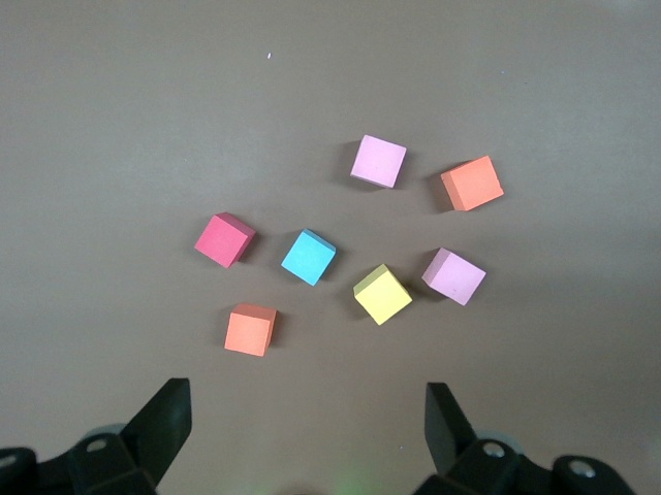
Prompt: Along the image's horizontal, which way should someone push the pink block near 225,237 to move it toward the orange block near 471,183, left or right?
Response: right

Prompt: If a marble started at the orange block near 471,183 and rolled straight toward the left edge of the photo, would it cross the photo's centre line?
Response: yes

Prompt: Which way, right or left in the camera's view, would the light blue block near 308,258 move if kicked on the side turned toward the lilac-pink block near 450,275?
Response: left

Prompt: After mirroring the image horizontally, which of the two has the smaller x coordinate, the lilac-pink block near 450,275 or the light blue block near 308,258?
Response: the lilac-pink block

